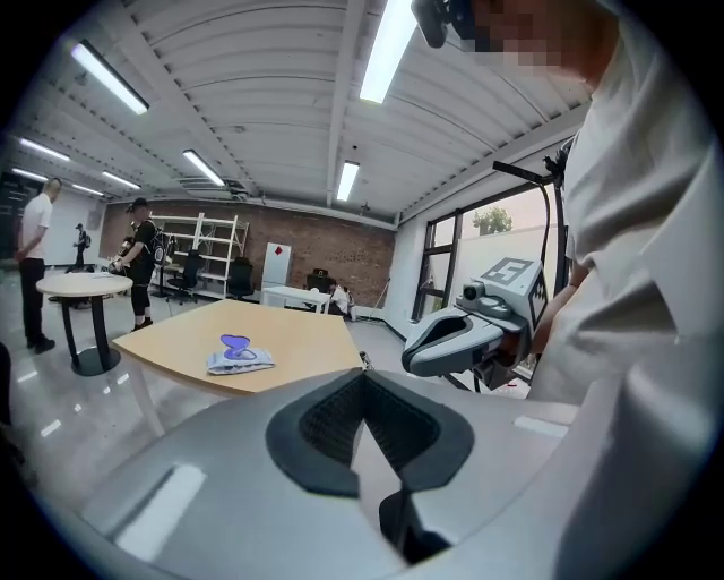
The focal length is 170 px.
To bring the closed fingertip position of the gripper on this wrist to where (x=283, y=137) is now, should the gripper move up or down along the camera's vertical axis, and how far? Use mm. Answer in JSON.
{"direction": "up", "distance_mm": 2254}

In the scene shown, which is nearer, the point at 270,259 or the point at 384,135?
the point at 384,135

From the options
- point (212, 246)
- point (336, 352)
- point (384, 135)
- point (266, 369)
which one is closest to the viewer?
point (266, 369)

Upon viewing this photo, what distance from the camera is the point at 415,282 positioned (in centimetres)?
376.2

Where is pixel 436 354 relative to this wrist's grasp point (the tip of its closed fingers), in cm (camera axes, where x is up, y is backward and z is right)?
(-1.0, -3.5, 6.2)

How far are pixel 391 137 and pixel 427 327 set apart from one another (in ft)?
8.370

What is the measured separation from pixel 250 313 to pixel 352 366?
2.749 feet

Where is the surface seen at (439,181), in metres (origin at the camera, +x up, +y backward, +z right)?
(1.819, -2.548, 1.375)

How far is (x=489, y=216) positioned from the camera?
217.5 cm

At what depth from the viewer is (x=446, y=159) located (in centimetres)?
193.9

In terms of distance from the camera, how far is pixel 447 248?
299.7cm

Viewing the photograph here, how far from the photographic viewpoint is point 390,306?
4.460 metres

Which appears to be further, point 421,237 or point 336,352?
point 421,237

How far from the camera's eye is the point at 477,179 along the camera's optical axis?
6.278 feet

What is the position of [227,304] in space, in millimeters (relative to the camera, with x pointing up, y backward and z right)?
(-141, -1127, -1031)

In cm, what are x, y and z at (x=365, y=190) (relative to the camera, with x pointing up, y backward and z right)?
(207.9, -343.8, 11.6)

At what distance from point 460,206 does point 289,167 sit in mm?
3310

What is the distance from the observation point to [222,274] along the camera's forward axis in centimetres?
381.2

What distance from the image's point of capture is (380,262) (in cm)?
476.4

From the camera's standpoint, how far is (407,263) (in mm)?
3906

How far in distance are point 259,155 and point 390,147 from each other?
2.299 meters

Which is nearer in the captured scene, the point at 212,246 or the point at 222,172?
the point at 222,172

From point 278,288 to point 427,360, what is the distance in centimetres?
268.2

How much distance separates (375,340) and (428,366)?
3.356 metres

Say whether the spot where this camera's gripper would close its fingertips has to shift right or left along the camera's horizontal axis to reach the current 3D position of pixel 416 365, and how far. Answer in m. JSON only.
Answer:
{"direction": "right", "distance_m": 0.045}

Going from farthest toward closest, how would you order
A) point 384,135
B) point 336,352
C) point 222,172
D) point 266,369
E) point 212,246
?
point 212,246 > point 222,172 > point 384,135 > point 336,352 > point 266,369

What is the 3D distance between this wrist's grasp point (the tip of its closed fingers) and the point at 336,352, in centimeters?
74.0
